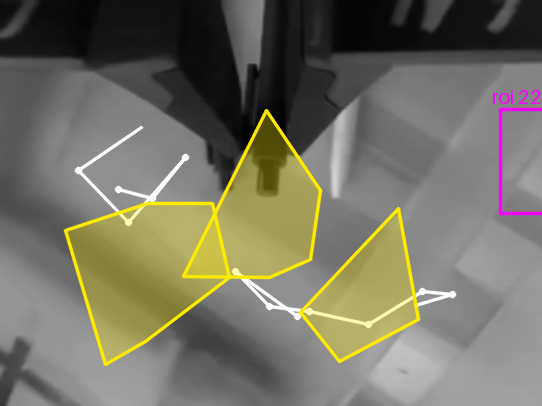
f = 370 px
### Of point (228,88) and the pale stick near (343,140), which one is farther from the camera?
The pale stick near (343,140)

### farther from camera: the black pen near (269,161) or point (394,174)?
Point (394,174)

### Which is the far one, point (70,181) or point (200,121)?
Point (70,181)

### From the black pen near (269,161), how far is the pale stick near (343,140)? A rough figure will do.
~7 centimeters

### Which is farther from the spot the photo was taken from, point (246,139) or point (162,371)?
Point (162,371)

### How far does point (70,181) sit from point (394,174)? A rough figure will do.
~17 centimeters

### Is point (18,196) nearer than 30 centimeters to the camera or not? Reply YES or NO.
YES

